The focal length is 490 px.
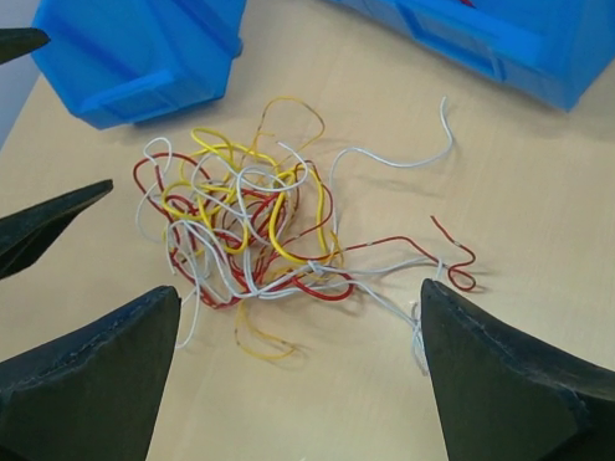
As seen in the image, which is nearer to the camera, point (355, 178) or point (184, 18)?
point (355, 178)

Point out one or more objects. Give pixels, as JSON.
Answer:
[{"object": "cables", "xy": [245, 228]}, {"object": "white strand", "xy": [400, 164]}]

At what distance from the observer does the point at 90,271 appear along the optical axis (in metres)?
0.447

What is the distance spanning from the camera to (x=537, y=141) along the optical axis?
26.4 centimetres

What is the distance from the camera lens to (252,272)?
339mm

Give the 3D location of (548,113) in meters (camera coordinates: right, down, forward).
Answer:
(0.132, -0.064, 0.265)

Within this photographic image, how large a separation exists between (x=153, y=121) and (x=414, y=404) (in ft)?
1.184

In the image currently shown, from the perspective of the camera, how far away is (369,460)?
255mm

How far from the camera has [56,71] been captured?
1.414 feet

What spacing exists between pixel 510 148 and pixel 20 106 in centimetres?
70.2

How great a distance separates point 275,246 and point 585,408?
10.11 inches

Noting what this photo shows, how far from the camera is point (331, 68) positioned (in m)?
0.370

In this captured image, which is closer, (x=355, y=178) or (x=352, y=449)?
(x=352, y=449)

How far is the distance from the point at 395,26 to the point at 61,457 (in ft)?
1.003

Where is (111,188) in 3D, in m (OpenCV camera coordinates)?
(-0.107, -0.023, 0.270)

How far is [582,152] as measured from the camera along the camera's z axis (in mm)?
248

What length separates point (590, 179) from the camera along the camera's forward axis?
0.793 feet

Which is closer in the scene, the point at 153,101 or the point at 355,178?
the point at 355,178
